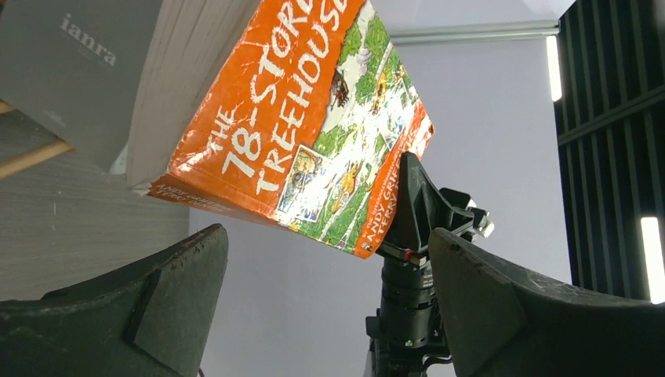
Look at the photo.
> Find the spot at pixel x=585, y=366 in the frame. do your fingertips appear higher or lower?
higher
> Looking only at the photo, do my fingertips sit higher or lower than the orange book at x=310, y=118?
lower
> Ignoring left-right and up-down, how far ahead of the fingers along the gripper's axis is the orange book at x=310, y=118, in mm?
58 millimeters
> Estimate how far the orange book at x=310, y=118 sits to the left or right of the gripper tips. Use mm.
left: 9 millimeters
